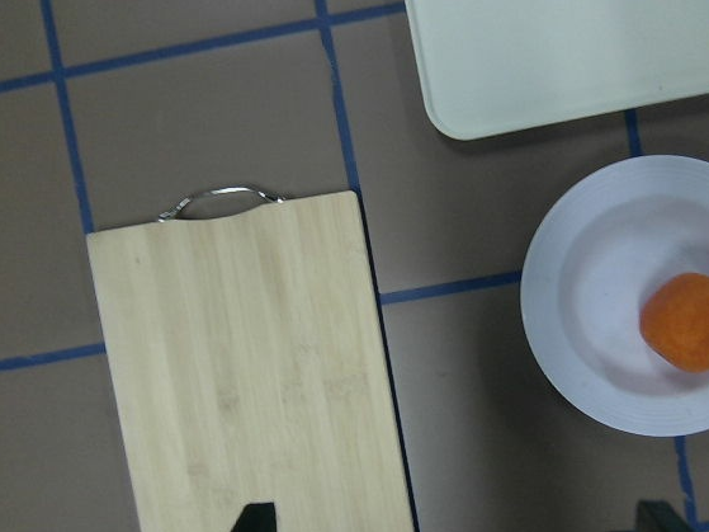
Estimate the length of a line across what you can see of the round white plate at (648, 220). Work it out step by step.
Real size ≈ 22.3 cm
Opposite edges: (662, 156), (662, 434)
Apparent size = 434 - 156 = 278 px
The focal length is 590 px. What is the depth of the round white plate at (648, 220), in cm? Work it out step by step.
Distance from the camera = focal length × real size / apparent size = 590 × 22.3 / 278 = 47.3 cm
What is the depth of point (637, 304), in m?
0.500
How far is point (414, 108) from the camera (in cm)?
50.3
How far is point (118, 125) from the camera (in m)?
0.518
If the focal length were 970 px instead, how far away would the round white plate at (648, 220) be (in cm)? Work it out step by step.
Distance from the camera = focal length × real size / apparent size = 970 × 22.3 / 278 = 77.8 cm
